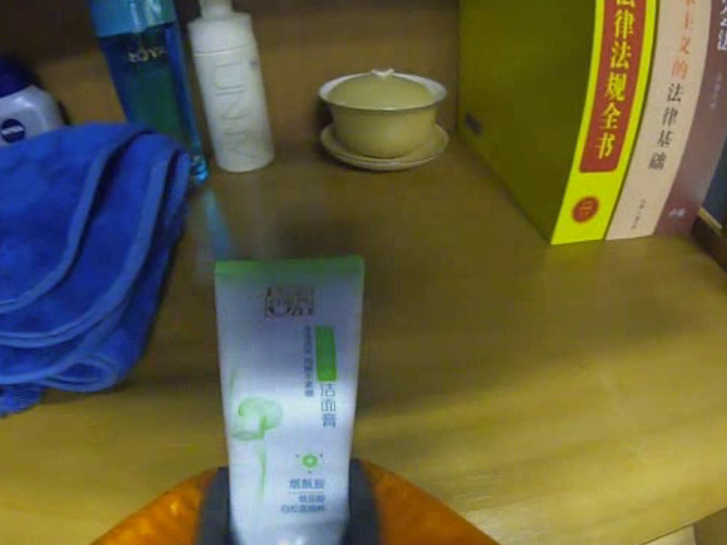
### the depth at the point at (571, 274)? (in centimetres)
25.5 centimetres.

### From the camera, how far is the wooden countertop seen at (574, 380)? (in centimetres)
19.9 centimetres.

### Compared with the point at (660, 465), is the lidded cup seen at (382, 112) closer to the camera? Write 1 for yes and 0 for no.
0

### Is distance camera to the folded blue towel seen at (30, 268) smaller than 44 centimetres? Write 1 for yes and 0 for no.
1

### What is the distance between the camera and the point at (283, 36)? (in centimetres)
31.5 centimetres.

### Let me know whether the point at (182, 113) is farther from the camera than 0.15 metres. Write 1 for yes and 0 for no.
1

